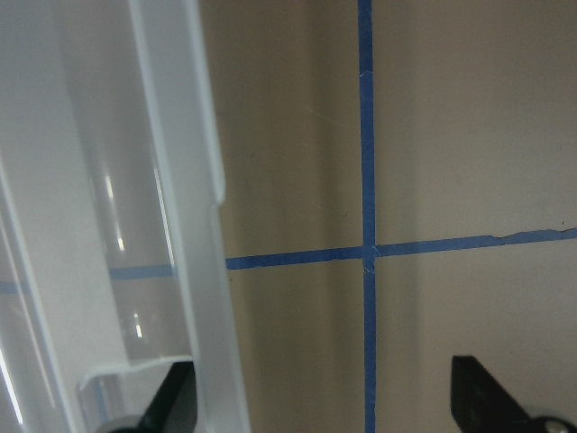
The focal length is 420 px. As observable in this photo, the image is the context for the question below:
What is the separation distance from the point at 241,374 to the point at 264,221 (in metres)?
0.13

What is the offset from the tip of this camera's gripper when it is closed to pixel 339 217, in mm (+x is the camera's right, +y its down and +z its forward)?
(26, -57, 166)

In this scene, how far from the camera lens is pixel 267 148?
30.7cm

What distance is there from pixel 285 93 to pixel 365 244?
131 millimetres

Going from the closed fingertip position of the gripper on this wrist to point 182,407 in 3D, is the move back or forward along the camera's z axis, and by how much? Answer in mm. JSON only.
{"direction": "back", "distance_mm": 33}

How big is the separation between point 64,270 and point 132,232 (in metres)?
0.06

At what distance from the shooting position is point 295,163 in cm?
31.2

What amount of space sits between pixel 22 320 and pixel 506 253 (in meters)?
0.39

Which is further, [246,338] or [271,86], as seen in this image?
[246,338]

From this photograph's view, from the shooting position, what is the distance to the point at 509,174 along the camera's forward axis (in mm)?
331

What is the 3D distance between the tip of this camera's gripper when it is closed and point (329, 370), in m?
0.21

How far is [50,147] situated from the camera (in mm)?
291

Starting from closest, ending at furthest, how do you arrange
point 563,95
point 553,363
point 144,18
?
point 144,18
point 563,95
point 553,363

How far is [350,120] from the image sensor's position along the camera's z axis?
308 mm

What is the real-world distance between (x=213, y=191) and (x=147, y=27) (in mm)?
119

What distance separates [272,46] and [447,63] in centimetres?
12.8

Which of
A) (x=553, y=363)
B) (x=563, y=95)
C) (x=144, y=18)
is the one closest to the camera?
(x=144, y=18)

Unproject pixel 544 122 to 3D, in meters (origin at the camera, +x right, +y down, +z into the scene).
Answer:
(0.197, -0.073, 0.324)

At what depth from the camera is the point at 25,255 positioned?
12.07 inches

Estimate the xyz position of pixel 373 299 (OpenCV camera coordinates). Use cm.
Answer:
(6.9, 6.9, 34.6)

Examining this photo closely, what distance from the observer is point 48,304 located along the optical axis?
12.49 inches

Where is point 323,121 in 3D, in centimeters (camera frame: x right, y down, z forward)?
(2.4, -7.0, 30.6)

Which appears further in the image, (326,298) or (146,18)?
(326,298)

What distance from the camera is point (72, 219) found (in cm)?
30.4

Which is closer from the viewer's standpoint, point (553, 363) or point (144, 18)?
point (144, 18)

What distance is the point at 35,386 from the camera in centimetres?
33.2

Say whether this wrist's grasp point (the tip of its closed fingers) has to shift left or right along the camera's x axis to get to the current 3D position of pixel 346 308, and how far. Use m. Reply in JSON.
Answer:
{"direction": "right", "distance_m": 0.035}
